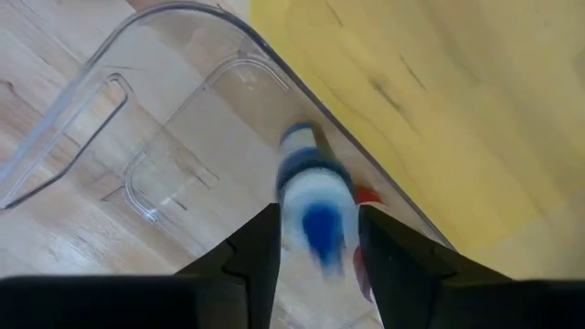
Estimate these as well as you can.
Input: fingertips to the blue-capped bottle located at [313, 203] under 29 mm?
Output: Yes
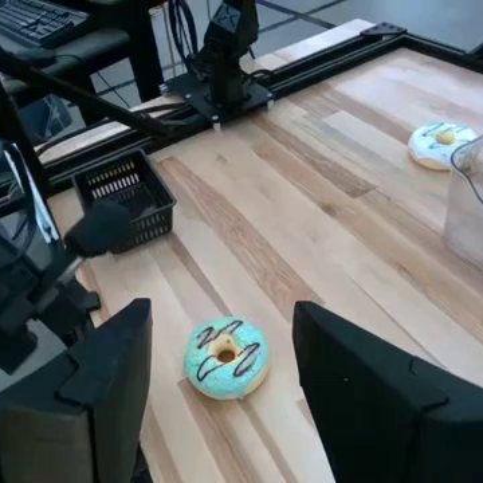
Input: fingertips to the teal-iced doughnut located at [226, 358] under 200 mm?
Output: No
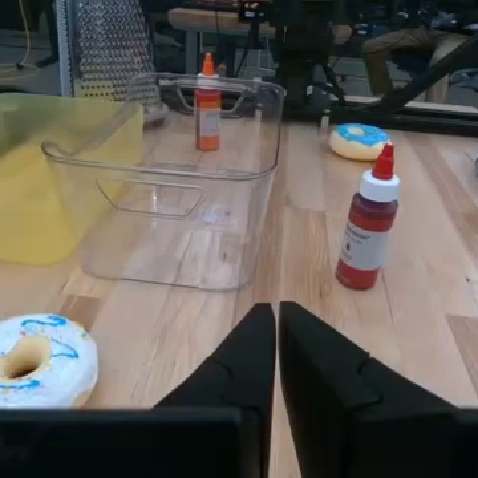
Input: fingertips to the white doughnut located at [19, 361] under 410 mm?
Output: Yes
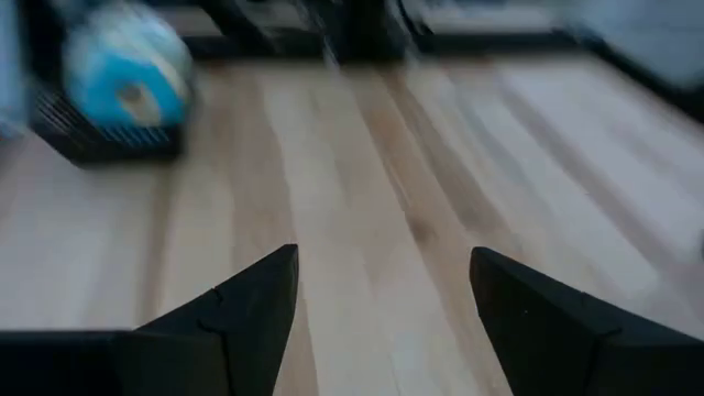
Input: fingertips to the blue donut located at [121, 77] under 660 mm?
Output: Yes
